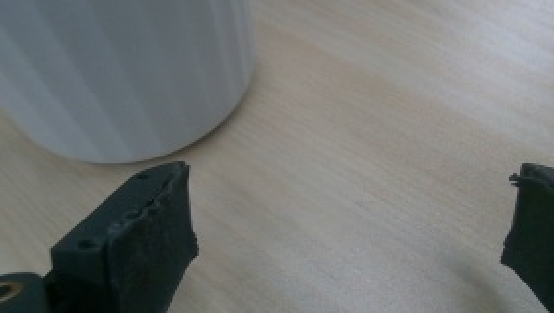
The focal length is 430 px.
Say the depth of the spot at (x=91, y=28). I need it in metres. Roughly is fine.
0.09 metres
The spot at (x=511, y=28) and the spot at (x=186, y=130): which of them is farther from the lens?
the spot at (x=511, y=28)
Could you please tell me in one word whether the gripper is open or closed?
Open
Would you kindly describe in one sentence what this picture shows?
A robot gripper's two dark jaws are held apart over a light wood-grain surface, with the lower part of a pale, rounded, ribbed object at the upper left.
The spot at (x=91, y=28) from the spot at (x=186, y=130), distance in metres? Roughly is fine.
0.04 metres
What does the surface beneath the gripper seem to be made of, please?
Light wood or wood-effect laminate
